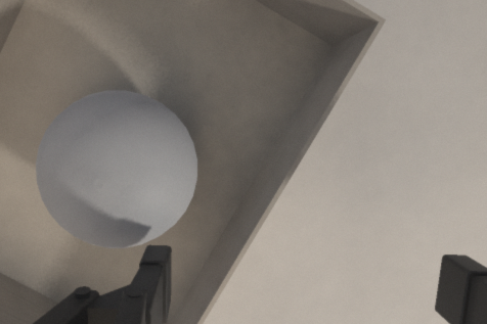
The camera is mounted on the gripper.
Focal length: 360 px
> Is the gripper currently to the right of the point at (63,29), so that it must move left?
Yes
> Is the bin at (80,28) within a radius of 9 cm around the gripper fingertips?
No
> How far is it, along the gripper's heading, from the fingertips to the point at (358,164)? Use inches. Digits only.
2.8
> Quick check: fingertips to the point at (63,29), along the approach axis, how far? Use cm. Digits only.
6.9
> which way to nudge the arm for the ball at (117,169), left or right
left
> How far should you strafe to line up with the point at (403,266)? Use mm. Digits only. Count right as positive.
79
